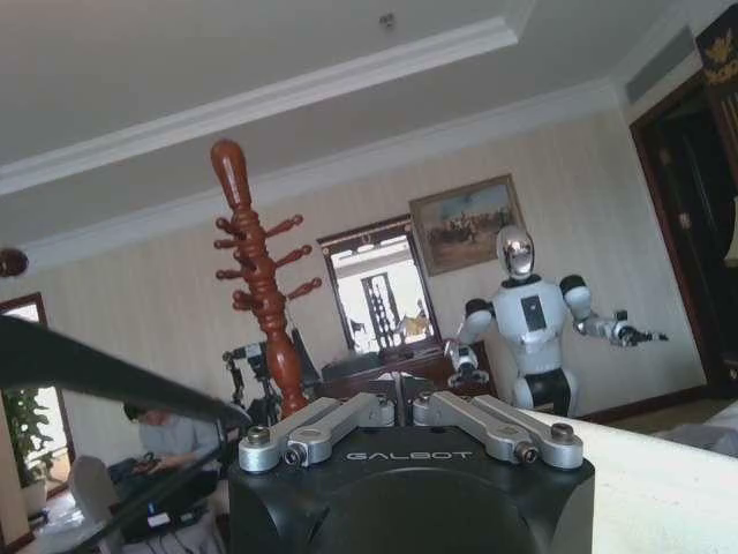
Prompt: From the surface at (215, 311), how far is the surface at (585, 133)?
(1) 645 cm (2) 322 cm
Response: 2

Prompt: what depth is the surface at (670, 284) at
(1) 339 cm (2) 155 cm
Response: 1

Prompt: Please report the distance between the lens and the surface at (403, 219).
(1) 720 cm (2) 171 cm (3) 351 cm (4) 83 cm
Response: 3

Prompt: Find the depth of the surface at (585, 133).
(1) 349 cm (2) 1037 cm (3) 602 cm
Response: 1

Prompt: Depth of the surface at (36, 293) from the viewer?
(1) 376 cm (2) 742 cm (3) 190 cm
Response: 1

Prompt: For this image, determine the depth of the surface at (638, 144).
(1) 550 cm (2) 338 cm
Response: 2

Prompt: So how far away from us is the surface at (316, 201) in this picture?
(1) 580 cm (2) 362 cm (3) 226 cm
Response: 2

